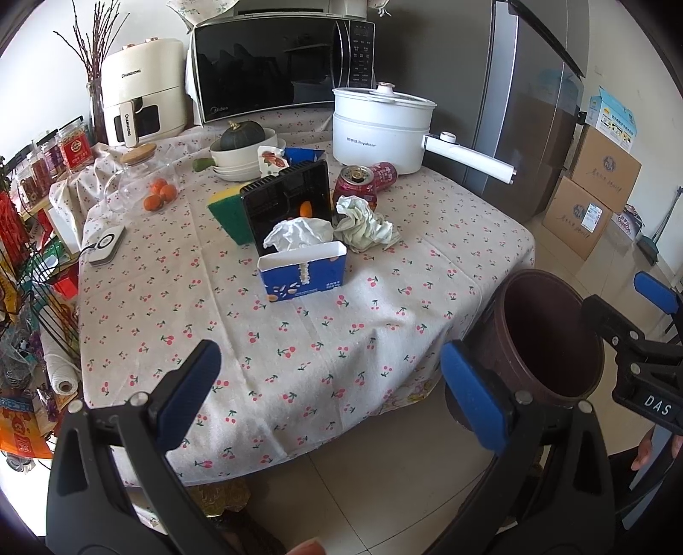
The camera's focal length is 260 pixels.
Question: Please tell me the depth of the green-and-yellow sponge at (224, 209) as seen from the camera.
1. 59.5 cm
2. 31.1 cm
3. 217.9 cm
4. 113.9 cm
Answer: 2

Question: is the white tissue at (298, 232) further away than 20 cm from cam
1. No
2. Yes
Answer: 2

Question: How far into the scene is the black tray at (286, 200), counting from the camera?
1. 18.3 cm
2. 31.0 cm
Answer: 2

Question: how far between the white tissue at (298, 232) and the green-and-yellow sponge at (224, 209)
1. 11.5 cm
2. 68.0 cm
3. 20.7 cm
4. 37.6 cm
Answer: 1

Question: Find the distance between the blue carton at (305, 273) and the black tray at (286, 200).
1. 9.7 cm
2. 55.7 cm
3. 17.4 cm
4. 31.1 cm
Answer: 1

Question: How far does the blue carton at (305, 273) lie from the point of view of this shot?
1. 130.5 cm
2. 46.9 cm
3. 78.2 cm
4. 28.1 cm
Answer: 4

